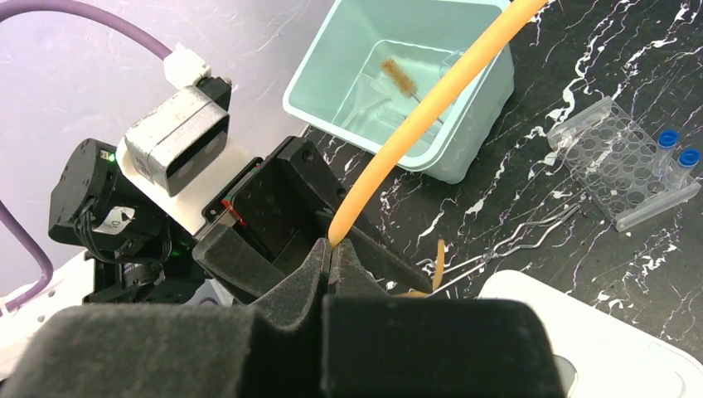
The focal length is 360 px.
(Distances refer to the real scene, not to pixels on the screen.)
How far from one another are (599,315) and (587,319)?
0.013 m

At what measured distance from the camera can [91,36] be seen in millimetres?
492

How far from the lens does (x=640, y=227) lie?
383mm

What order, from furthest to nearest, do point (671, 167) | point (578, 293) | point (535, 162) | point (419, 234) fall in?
point (419, 234)
point (535, 162)
point (578, 293)
point (671, 167)

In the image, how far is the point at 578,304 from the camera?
386mm

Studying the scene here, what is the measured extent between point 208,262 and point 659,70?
0.522 metres

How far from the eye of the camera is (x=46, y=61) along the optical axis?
1.569 feet

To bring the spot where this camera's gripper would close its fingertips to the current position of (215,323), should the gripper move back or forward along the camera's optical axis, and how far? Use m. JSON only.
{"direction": "back", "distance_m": 0.117}

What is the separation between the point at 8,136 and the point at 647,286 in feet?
2.678

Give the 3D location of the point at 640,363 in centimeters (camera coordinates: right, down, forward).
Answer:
(28.0, 15.6, 34.5)

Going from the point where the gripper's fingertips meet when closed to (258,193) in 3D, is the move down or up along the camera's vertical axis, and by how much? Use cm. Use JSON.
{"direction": "up", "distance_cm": 2.3}

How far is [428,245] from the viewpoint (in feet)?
1.687

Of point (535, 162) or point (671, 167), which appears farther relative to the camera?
point (535, 162)

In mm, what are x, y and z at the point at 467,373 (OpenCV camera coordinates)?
(10, 14, 30)

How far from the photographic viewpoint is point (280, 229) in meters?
0.217

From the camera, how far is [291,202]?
0.222 m

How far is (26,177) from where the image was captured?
0.537m

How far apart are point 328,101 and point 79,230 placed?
45.1 centimetres

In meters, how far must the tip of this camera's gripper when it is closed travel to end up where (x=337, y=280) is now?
0.056

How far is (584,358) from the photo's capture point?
1.206 feet

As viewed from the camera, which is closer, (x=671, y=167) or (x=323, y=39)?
(x=671, y=167)

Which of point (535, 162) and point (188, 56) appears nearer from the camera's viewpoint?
point (188, 56)

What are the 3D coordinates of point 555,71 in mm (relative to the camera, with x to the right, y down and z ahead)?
(274, -176, 480)

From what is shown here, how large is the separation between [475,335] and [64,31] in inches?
25.12

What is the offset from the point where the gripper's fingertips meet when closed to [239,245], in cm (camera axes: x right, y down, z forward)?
(-5.0, 0.5, 3.5)

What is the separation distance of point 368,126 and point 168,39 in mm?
344

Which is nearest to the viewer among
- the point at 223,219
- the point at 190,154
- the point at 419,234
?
the point at 190,154
